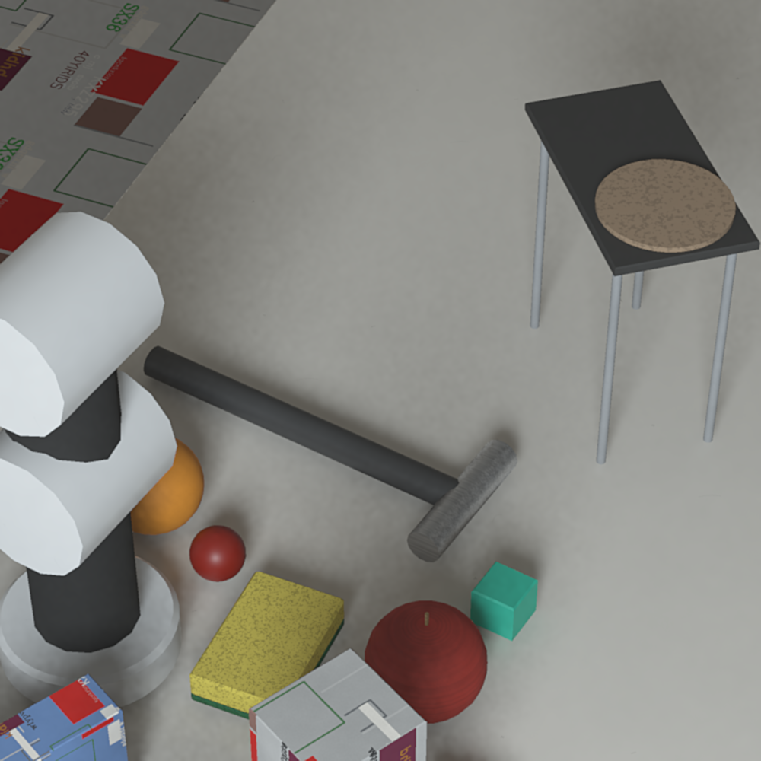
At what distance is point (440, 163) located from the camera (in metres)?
2.072

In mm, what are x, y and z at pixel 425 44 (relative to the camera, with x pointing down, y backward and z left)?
(-300, -2197, -40)

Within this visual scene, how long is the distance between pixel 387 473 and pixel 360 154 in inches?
15.67

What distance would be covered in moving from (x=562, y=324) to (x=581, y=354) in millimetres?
36

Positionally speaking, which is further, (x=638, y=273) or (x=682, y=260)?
(x=638, y=273)

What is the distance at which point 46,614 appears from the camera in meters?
1.618

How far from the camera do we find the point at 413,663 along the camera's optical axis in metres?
1.586

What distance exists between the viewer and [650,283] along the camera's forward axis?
6.432ft

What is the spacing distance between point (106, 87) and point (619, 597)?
6.473 ft

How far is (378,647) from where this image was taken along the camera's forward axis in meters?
1.602

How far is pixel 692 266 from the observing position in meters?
1.975

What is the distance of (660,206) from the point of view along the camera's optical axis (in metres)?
1.701

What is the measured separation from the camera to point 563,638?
1689 mm

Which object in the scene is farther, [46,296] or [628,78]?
[628,78]

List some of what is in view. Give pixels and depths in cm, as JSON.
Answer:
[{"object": "sponge", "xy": [265, 644], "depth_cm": 165.1}, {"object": "block", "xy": [504, 600], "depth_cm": 167.0}]

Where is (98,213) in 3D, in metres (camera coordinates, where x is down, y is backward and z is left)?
(-0.225, -3.315, 0.380)

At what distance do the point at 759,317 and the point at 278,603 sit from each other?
0.488 meters

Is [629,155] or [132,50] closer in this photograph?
[629,155]
